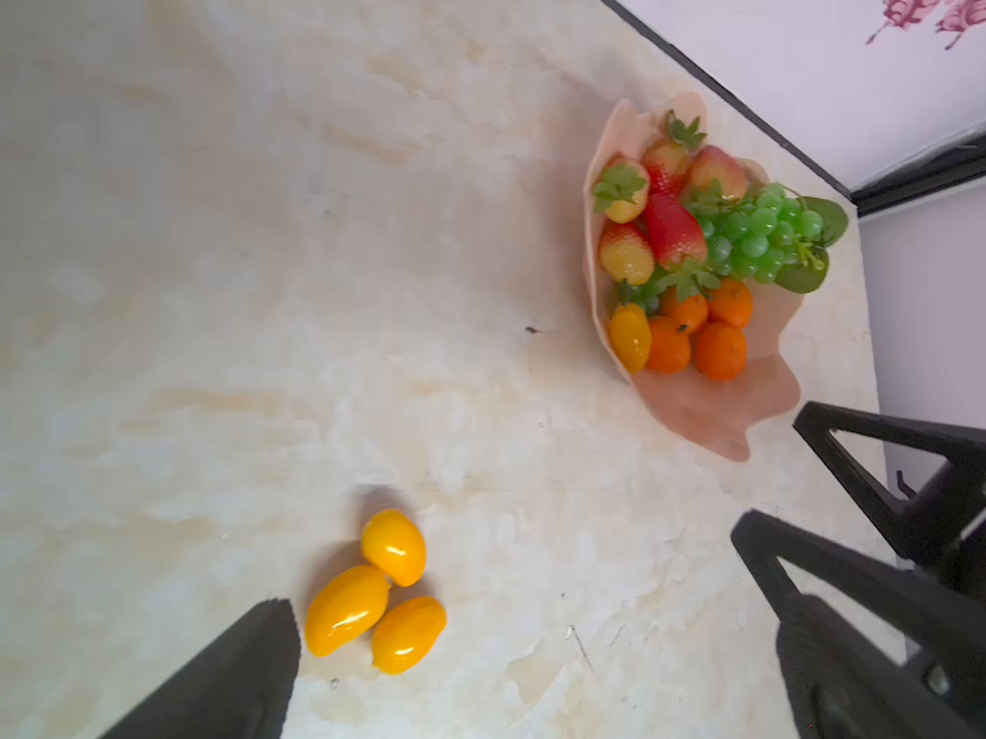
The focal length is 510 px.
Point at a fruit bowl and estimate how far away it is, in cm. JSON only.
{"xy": [707, 409], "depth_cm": 39.0}
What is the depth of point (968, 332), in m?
0.680
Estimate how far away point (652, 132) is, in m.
0.377
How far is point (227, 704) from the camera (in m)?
0.079
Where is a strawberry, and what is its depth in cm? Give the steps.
Location: (626, 256)
Endpoints: (619, 280), (634, 227)
Size in pixels = sqrt((634 - 619)**2 + (280 - 227)**2) = 55 px
Physical size ~ 3.7 cm
Depth = focal length * physical size / size in pixels = 510 * 3.7 / 55 = 34.3 cm
